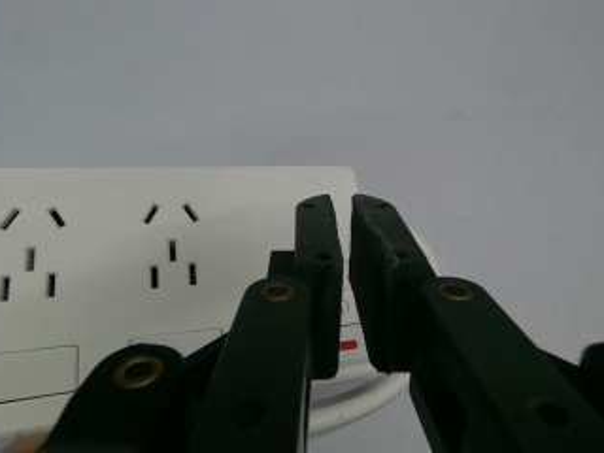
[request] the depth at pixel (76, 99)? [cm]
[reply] 18.7 cm
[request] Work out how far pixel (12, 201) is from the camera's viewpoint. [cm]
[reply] 14.0 cm
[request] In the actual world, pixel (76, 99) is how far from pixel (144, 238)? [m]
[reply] 0.087 m
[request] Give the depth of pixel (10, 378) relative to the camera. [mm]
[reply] 121 mm
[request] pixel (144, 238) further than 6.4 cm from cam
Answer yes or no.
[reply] Yes
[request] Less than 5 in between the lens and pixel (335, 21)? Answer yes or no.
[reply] No
